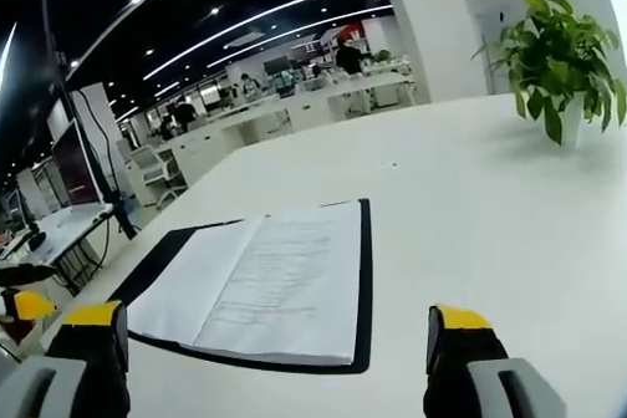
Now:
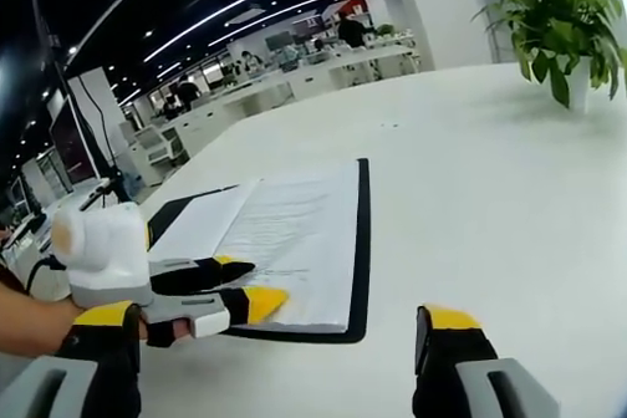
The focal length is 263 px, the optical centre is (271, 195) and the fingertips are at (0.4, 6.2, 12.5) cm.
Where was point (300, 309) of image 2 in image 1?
[308, 343]
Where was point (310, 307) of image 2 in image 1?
[317, 342]
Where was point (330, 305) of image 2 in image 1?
[336, 340]
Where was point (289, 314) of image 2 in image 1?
[297, 348]
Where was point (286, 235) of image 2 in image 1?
[293, 273]
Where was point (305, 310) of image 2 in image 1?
[313, 344]
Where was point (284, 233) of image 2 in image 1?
[290, 271]
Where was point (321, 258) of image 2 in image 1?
[327, 296]
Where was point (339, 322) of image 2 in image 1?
[345, 355]
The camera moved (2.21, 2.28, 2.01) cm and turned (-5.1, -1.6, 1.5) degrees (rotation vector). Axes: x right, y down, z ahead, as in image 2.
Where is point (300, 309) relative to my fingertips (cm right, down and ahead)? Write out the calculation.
Same point in image 1: (308, 343)
Lens distortion: too large to triangulate
Depth ≈ 21.6 cm
Right of the camera ≈ 2.5 cm
Down from the camera ≈ 10.0 cm
From the fingertips = (right, down, depth) - fingertips = (2.5, 10.0, 21.6) - (0.4, 6.2, 12.5) = (2.1, 3.8, 9.1) cm
Between the fingers? no
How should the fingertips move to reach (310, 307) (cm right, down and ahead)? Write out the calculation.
Same point in image 1: (317, 342)
Lens distortion: too large to triangulate
Depth ≈ 21.3 cm
Right of the camera ≈ 3.4 cm
Down from the camera ≈ 9.8 cm
From the fingertips = (right, down, depth) - fingertips = (3.4, 9.8, 21.3) - (0.4, 6.2, 12.5) = (3.0, 3.6, 8.8) cm
Between the fingers? no
